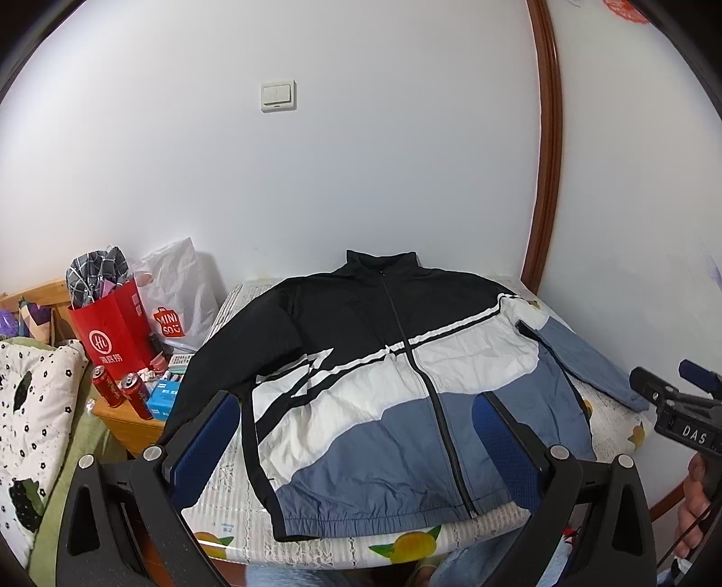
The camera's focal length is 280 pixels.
Q1. At which pixel can you see the light switch, and how far away, in centimeters?
A1. (279, 95), 51.3 centimetres

Q2. Point to the white shopping bag, then give the depth in centimeters.
A2. (176, 294), 62.7 centimetres

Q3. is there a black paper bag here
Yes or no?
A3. no

Q4. farther from camera: the spot at (454, 421) or the spot at (261, 165)?
A4. the spot at (261, 165)

Q5. Point to the jacket.
A5. (384, 375)

Q6. If you measured straight from the spot at (369, 407) to the spot at (483, 156) with a ruler, what would you get, in centimeters?
A6. 72.2 centimetres

